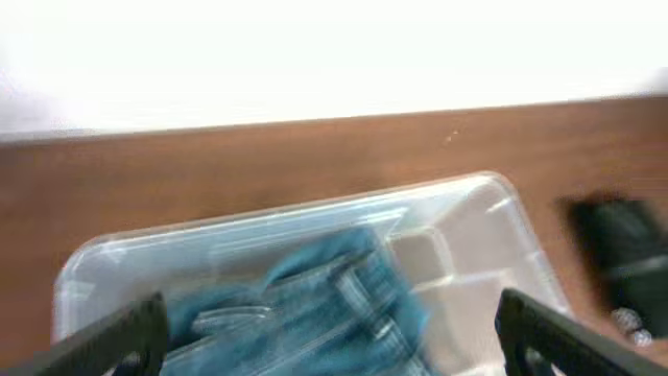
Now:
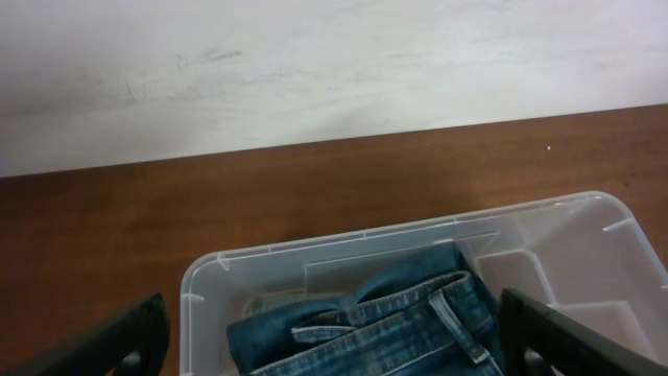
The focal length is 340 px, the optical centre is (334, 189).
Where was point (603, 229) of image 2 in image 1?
[493, 205]
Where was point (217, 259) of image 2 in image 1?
[109, 244]
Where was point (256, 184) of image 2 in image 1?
[162, 166]
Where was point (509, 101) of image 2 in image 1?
[419, 90]
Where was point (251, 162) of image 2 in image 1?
[156, 142]
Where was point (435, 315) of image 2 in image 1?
[344, 292]
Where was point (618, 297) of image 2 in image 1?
[501, 265]
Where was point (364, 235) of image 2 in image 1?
[273, 215]
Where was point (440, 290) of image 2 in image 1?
[349, 267]
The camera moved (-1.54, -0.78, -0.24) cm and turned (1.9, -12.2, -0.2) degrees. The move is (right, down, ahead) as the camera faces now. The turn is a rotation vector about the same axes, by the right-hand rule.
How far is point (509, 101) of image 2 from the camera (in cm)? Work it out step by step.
In image 1: (419, 90)
Lens distortion: small
With the camera's turn undone = (419, 90) rotated by (-1.9, 12.2, 0.2) degrees = (501, 95)
Shift in x = 501 − 509 = -8 px, too small to triangulate
Depth ≈ 46.2 cm
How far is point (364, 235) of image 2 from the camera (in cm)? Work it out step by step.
In image 1: (273, 215)
Lens distortion: small
With the camera's turn undone = (273, 215) rotated by (-1.9, 12.2, 0.2) degrees = (346, 226)
Shift in x = 346 − 364 = -18 px
Pixels from centre = 346 − 334 = 12 px
Depth = (focal length × move right − pixels from centre × move ahead) ÷ shift = (340 × (-1.54) − 12 × (-0.24)) ÷ (-18) = (-523.6 − (-2.88)) ÷ (-18) = -520.72 ÷ (-18) = 28.9 cm
